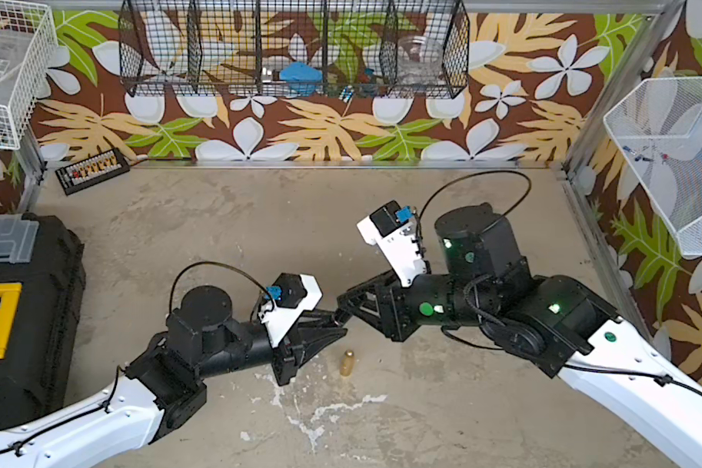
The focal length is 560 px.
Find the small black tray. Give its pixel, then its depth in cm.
(87, 170), 119.2 cm
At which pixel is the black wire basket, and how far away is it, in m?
(221, 34), 1.027 m
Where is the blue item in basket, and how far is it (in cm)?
(303, 78), 95.6 cm
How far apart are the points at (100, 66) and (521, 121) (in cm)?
86.4
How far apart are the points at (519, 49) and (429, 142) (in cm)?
26.1
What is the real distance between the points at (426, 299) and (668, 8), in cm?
75.7
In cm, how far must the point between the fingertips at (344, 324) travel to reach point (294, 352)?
9.6
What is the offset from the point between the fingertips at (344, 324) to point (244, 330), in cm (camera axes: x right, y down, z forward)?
-12.5, -0.2, -5.2
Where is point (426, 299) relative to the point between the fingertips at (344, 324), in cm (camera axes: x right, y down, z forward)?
7.4, -5.0, -12.2
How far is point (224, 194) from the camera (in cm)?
118.3
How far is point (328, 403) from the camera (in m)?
0.905
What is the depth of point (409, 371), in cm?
93.3
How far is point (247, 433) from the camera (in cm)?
87.3
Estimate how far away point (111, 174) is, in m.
1.209
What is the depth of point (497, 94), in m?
1.134
